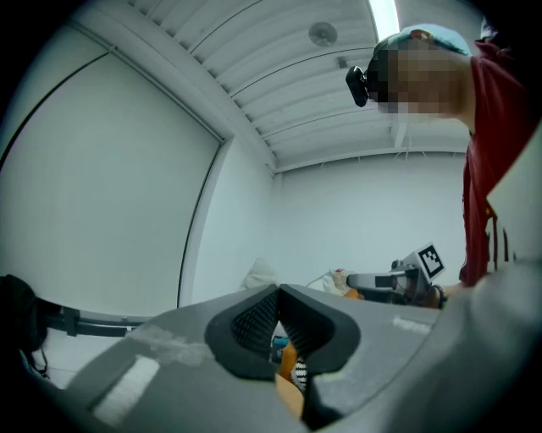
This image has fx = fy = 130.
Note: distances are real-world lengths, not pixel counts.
range the spot at pixel <274, 162> to the spot at pixel <210, 266>	1.75 metres
range the spot at pixel <171, 263> to the spot at pixel <333, 122>	2.28 metres
range the spot at pixel <235, 286> to the spot at pixel <238, 214>	0.76 metres
d_depth(the spot at pixel <274, 162>, the spot at pixel <171, 263>)	1.15 metres
proximity winner the spot at pixel <333, 122> vs the spot at pixel <210, 266>	The spot at pixel <210, 266>
